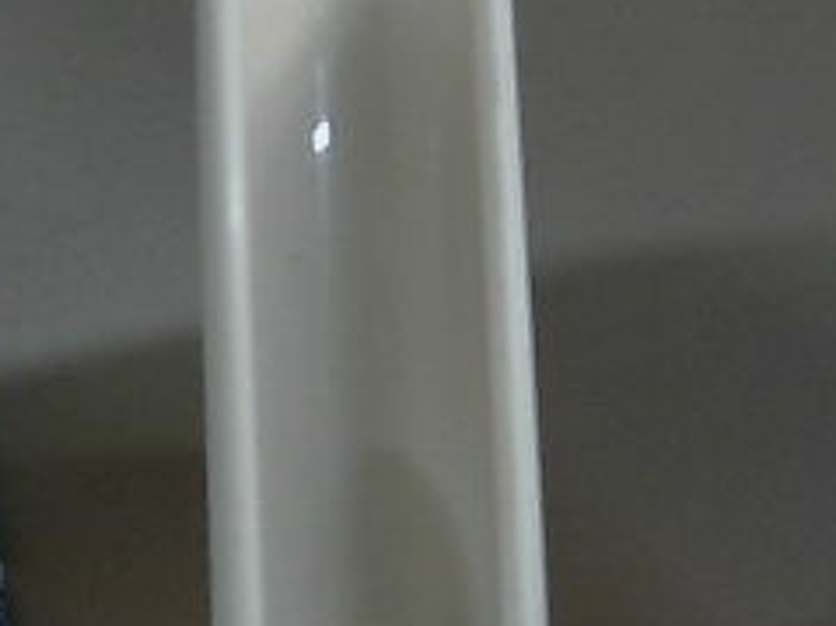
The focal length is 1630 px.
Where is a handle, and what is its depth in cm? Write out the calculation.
Position in the image: (372, 456)
Edge pixels: (210, 431), (532, 422)
Apparent size = sqrt((532 - 210)**2 + (431 - 422)**2) = 322 px
Real size ~ 2.9 cm
Distance = focal length * real size / apparent size = 1630 * 2.9 / 322 = 14.7 cm
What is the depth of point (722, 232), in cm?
27.5
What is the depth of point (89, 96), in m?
0.270
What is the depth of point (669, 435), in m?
0.284
